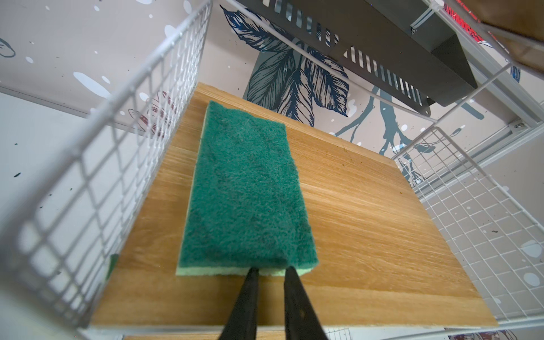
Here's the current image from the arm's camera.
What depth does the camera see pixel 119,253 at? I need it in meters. I'd say 0.086 m.
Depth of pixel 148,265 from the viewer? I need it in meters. Close to 0.088 m.
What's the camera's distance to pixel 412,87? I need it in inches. It's roughly 9.9 in from the lens.
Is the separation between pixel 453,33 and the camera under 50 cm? yes
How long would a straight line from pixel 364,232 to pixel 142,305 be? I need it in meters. I'd say 0.158 m.
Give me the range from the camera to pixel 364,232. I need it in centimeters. I'd estimate 16.4 cm.
